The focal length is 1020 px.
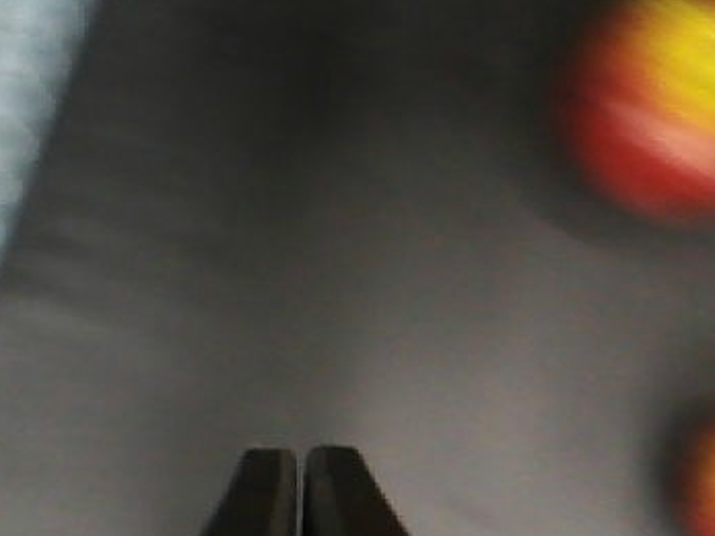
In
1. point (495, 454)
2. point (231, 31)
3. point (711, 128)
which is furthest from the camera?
point (231, 31)

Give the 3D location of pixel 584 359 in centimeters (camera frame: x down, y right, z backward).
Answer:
(3.3, 8.2, -37.6)

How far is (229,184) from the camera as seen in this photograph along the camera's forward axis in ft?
1.29

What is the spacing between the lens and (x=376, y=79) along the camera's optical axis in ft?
1.31

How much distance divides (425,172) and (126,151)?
0.382 ft

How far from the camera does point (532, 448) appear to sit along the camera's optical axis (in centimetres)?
37.1

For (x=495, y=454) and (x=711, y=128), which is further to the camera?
(x=495, y=454)

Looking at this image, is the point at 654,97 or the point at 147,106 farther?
the point at 147,106

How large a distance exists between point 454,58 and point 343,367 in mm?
127

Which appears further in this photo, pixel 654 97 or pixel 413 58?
pixel 413 58

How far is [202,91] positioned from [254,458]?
12.11 inches

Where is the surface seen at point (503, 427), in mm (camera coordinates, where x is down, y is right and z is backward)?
(58, 53, -372)

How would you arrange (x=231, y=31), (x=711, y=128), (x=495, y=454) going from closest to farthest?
(x=711, y=128)
(x=495, y=454)
(x=231, y=31)

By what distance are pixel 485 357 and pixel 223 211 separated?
0.11 metres

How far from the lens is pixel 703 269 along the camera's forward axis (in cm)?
38.2

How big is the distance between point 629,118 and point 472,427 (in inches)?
4.82

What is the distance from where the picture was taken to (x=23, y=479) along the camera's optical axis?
37.4cm

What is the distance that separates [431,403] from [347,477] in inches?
10.53

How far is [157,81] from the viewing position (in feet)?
1.32

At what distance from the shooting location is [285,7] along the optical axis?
405 millimetres

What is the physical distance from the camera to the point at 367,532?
0.10 m

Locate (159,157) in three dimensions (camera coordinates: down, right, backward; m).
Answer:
(-0.043, -0.076, -0.396)

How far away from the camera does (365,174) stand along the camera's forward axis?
392 mm
